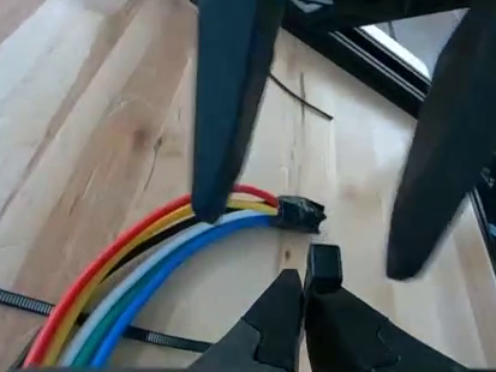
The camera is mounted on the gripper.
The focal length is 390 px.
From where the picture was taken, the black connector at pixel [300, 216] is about 23.6 cm away.
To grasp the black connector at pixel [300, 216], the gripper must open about 2.1 cm.
